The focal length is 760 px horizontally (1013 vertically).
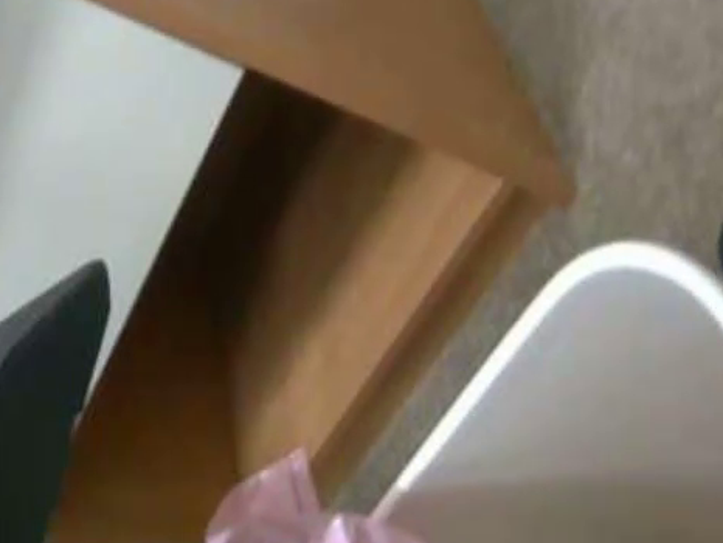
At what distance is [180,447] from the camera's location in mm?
729

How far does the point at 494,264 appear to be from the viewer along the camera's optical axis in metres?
0.631

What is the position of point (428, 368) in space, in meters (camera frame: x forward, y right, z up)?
(0.665, 0.059, -0.062)

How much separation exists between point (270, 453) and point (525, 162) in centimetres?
33.1

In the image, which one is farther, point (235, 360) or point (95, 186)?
point (235, 360)

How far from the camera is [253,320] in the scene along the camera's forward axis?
784 millimetres

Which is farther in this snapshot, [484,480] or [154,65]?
[154,65]

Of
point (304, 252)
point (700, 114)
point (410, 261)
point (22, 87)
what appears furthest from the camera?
point (304, 252)

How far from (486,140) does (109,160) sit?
259 mm

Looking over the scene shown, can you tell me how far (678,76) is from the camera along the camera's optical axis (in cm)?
53.6

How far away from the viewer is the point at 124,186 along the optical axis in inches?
16.96

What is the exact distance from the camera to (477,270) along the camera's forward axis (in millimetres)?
630

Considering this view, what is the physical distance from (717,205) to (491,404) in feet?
1.042

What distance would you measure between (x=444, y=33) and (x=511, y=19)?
0.312 feet

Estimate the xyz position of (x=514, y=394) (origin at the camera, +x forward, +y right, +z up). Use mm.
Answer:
(264, 53, -31)

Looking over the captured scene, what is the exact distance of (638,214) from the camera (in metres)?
0.551

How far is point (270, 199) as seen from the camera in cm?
79.0

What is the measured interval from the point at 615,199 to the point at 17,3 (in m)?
0.418

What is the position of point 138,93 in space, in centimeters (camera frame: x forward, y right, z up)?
(39.8, -11.9, 7.2)

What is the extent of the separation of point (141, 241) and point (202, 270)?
1.355 feet

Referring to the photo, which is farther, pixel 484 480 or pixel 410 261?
pixel 410 261

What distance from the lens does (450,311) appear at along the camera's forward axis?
64.4cm

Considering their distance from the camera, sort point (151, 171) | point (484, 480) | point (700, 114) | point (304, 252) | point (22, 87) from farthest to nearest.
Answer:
point (304, 252)
point (700, 114)
point (151, 171)
point (22, 87)
point (484, 480)
